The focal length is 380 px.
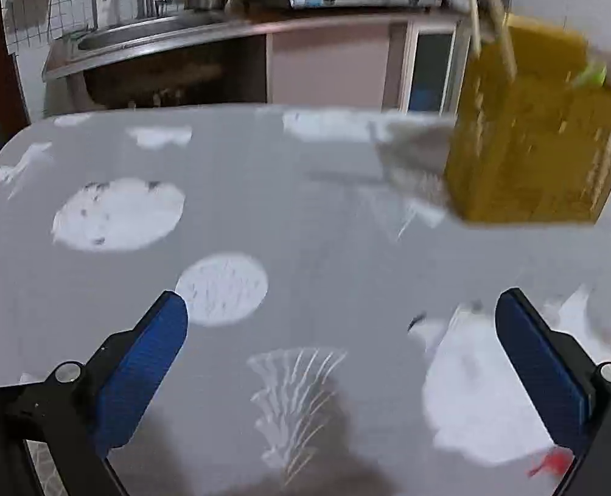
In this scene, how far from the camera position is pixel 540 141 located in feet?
0.762

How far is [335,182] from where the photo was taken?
12.70 inches

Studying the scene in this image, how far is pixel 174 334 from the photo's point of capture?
109 mm

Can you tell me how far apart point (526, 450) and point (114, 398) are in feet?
0.621

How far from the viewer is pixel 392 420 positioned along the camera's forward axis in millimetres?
175

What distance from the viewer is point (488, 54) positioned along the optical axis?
0.240 metres

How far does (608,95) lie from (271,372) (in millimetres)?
305

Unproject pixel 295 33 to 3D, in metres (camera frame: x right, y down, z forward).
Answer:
(-0.040, -0.625, 0.980)

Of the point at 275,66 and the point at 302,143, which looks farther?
the point at 275,66

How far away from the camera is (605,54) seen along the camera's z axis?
1067 millimetres

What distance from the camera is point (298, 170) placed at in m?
0.336

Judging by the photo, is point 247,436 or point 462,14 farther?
point 462,14

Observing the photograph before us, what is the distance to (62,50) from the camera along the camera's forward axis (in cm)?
79.3

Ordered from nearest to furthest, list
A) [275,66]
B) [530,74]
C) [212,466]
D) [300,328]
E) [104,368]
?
[104,368] < [212,466] < [300,328] < [530,74] < [275,66]

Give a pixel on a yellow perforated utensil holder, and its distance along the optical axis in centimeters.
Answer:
[540, 143], 23.3 centimeters

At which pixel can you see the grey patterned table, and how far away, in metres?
(279, 240), 0.270 metres

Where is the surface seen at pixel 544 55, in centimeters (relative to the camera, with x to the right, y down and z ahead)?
(21.0, -16.3, 25.0)

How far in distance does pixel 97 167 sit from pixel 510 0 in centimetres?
209.3

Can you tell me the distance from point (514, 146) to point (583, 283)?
122mm
